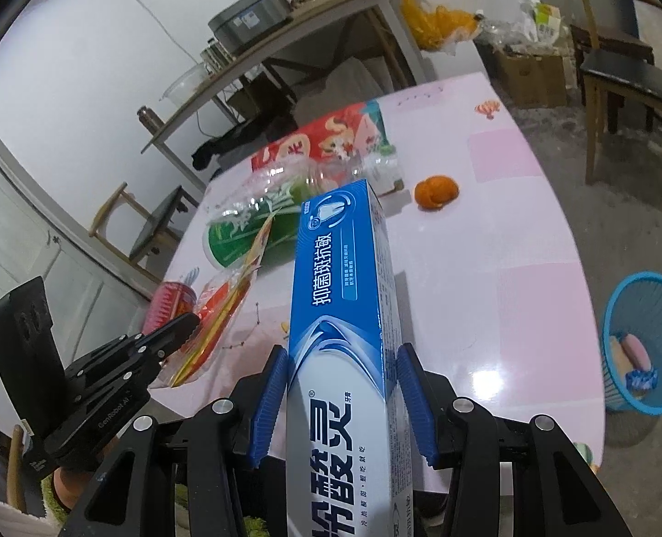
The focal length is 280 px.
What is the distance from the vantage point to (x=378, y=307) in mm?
114

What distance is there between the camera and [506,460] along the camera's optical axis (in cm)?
5.5

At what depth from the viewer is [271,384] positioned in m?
0.092

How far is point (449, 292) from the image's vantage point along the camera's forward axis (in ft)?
0.600

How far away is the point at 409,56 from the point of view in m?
0.598

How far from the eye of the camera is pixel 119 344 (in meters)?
0.164

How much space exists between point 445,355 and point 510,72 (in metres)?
1.342

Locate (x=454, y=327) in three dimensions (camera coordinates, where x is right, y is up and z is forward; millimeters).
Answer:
(79, -37, 166)

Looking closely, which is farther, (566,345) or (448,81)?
(448,81)

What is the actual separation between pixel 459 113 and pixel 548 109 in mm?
1124

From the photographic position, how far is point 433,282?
0.638ft

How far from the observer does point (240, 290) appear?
0.179m

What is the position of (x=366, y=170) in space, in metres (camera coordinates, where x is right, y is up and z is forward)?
(0.031, 0.089, 0.242)

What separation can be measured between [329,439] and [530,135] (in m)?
1.229

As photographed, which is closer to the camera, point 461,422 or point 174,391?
point 461,422

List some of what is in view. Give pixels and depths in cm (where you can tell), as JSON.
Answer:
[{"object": "blue toothpaste box", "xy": [342, 312], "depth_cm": 12.0}, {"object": "orange peel", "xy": [434, 191], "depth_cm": 22.9}, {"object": "blue waste basket", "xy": [649, 344]}]

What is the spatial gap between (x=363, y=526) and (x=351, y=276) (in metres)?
0.106

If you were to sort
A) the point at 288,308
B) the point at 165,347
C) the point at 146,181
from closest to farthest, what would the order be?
the point at 165,347 → the point at 288,308 → the point at 146,181
